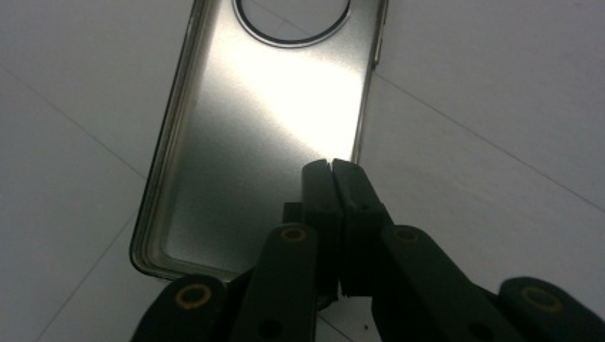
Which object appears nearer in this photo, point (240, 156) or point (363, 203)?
point (363, 203)

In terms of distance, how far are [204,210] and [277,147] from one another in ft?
0.124

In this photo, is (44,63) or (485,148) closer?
(485,148)

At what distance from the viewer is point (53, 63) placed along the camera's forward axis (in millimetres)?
147

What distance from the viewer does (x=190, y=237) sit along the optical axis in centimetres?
10.8

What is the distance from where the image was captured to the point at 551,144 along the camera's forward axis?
12.1 cm

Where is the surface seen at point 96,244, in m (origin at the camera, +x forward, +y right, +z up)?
(0.130, -0.087, -0.031)

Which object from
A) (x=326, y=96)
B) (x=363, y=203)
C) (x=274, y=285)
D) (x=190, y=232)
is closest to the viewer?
(x=274, y=285)

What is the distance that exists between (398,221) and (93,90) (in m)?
0.148

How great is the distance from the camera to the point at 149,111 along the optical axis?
0.138 metres

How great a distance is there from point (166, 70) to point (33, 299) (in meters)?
0.113

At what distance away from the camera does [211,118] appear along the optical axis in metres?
0.133

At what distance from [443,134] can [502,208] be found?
3.6 centimetres

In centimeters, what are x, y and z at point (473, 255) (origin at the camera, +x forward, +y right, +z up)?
(11.6, 6.4, -3.2)

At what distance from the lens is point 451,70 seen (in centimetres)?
12.9

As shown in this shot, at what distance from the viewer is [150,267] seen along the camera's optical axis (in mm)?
123

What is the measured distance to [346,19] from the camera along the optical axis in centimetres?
13.7

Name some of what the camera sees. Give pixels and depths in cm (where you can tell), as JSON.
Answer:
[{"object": "clear phone case", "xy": [264, 121]}, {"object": "white counter", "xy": [500, 91], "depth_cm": 12.6}]
